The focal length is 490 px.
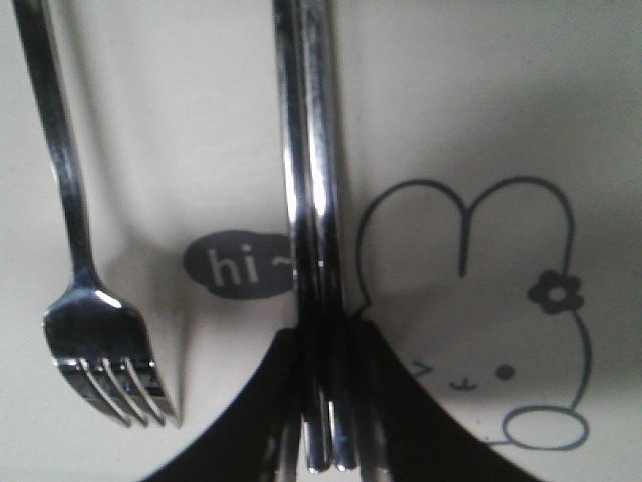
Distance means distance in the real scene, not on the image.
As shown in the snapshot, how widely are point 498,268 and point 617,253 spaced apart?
0.084ft

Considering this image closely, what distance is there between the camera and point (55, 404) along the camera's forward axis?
138 millimetres

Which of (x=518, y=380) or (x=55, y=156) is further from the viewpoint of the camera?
(x=518, y=380)

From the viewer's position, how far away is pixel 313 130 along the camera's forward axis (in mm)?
105

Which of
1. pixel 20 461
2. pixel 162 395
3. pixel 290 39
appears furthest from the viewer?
pixel 20 461

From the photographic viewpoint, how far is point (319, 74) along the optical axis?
10.1 cm

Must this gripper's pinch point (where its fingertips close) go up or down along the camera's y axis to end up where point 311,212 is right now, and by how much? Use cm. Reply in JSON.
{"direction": "up", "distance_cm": 3.6}

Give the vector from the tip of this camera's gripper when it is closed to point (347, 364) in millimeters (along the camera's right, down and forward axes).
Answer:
(4, 1, 5)

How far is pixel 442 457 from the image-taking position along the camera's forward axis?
0.065 meters

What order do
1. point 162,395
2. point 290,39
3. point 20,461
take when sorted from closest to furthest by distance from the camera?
point 290,39 → point 162,395 → point 20,461

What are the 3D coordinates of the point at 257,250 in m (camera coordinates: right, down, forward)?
(-0.014, 0.005, 0.118)

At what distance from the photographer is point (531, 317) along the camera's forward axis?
0.385ft

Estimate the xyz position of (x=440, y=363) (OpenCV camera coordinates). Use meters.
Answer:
(0.031, 0.033, 0.123)

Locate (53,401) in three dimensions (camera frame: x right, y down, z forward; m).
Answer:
(-0.073, 0.047, 0.138)

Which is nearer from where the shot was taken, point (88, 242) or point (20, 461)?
point (88, 242)

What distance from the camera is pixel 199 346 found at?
0.128 meters

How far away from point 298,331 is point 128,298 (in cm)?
4.4

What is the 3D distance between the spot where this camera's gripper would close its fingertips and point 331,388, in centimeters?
1.2

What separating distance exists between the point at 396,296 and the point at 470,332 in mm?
20

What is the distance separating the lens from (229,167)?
0.112m

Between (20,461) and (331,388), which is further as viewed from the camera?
(20,461)

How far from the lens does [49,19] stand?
97mm

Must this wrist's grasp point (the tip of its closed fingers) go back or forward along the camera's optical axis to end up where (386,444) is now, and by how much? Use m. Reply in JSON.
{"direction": "back", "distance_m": 0.045}

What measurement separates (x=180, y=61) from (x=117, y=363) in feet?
0.225

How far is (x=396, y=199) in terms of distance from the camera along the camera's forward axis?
4.39 inches

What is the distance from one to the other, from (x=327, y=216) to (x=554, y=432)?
81mm

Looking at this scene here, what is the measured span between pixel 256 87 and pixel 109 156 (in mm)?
38
